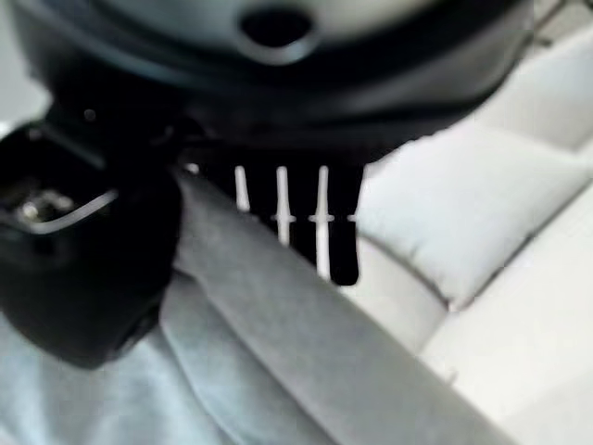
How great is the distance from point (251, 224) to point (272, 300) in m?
0.02

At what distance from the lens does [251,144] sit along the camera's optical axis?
0.07 meters

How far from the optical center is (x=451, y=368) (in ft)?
1.50

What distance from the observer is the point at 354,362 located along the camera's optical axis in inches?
3.15

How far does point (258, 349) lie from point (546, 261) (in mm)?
584

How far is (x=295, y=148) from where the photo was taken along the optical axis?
0.07 metres

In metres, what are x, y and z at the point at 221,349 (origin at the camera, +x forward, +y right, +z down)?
(0.084, -0.022, 0.035)

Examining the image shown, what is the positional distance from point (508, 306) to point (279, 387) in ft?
1.75

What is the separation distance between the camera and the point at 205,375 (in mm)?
83

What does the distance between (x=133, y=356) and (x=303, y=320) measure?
5.8cm

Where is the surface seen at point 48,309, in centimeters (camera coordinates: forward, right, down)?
(6.5, -5.8, 1.8)

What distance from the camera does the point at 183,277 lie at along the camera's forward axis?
3.22 inches

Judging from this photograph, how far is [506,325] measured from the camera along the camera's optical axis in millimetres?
435

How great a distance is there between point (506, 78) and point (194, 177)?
81 mm

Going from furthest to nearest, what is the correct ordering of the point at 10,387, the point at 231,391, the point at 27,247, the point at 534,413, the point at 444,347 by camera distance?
the point at 444,347
the point at 534,413
the point at 10,387
the point at 231,391
the point at 27,247

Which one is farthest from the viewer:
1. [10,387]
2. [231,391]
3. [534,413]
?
[534,413]

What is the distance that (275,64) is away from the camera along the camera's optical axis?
52mm

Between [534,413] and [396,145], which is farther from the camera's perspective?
[534,413]

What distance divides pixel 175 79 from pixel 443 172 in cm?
67.7

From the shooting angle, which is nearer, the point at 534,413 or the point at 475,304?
the point at 534,413

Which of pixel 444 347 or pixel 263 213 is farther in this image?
pixel 444 347

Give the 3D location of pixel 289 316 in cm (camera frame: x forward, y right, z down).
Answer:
(8.0, -0.2, 2.4)

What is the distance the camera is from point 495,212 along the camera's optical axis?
1.839 feet
